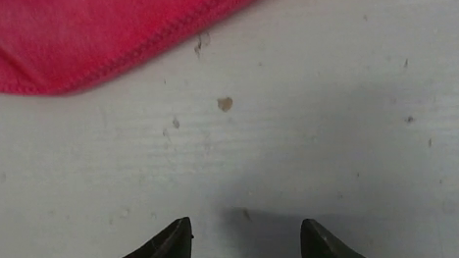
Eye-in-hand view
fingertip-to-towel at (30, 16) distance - 137 millimetres
